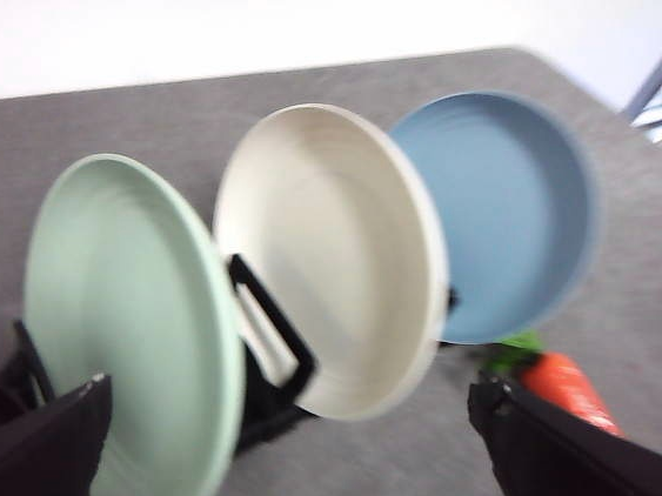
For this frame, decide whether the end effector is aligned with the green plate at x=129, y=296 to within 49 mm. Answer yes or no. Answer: No
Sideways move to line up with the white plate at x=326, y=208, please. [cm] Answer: Right: 2.2 cm
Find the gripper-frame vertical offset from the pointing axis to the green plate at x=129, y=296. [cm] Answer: Down: 4.5 cm
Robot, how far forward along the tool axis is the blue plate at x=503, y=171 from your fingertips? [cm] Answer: Approximately 32.5 cm
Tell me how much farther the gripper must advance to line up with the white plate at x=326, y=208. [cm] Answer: Approximately 24.6 cm
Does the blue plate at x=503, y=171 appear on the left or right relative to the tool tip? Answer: Right
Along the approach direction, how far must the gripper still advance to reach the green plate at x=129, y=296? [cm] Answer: Approximately 17.4 cm
